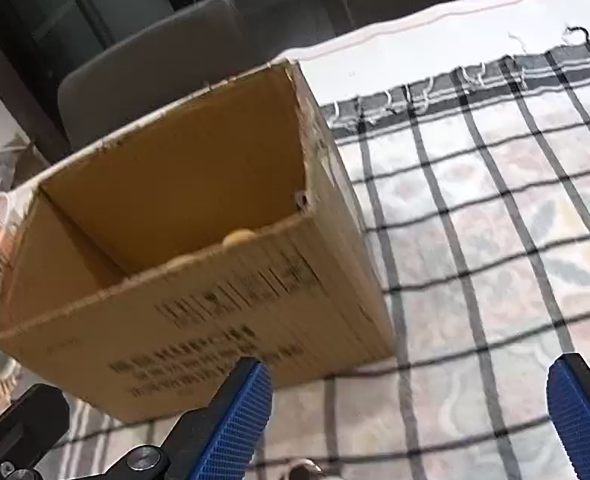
which nearer the spot at (481,443) or the spot at (33,61): The spot at (481,443)
dist the spot at (297,233) to the spot at (43,410): 12.3 cm
the spot at (338,193) depth from viewpoint: 26.1 cm
measured depth of the spot at (233,275): 21.4 cm
